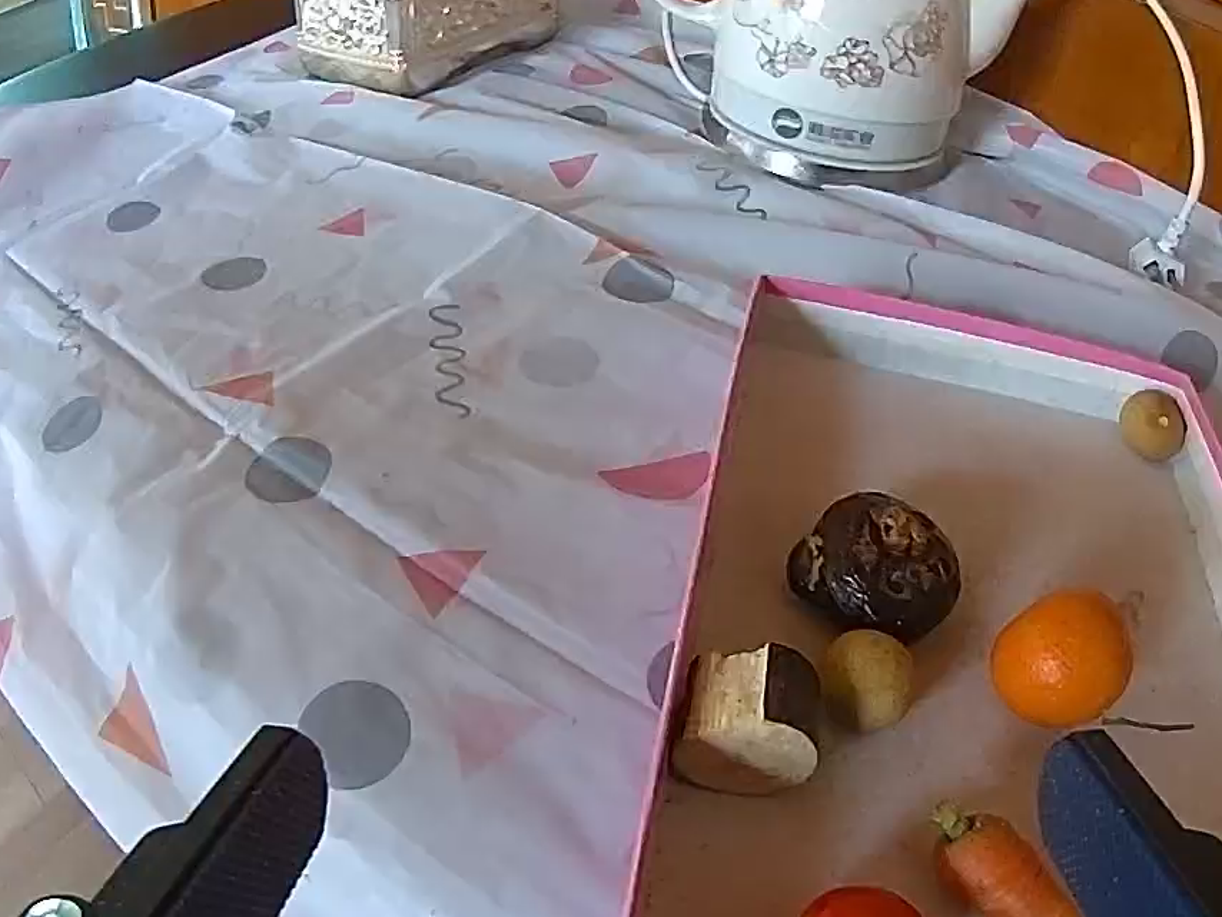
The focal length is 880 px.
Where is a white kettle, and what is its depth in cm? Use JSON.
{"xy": [849, 19], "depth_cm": 40.4}
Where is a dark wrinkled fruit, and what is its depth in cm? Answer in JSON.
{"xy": [873, 562], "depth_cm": 23.3}
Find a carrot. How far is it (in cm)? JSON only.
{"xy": [992, 866], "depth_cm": 17.6}
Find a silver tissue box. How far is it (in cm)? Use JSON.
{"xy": [404, 0], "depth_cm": 46.7}
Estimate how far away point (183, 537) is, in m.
0.243
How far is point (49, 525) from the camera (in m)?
0.246
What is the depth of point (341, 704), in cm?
21.2
